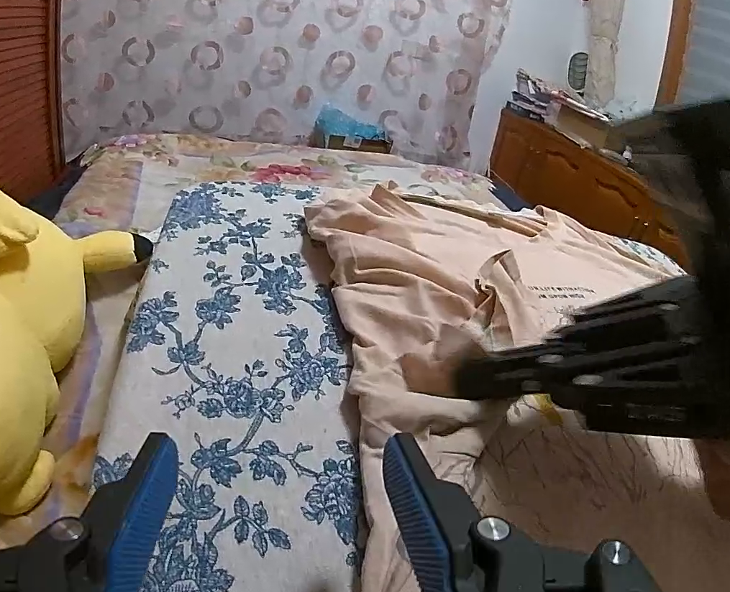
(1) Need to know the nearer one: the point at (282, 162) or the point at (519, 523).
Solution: The point at (519, 523)
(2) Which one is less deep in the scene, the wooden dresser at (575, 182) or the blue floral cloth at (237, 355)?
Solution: The blue floral cloth
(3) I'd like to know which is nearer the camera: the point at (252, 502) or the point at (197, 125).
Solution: The point at (252, 502)
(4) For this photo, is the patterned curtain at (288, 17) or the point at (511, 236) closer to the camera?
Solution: The point at (511, 236)
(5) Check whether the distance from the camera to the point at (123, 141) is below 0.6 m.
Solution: No
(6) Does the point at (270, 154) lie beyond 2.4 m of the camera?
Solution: No
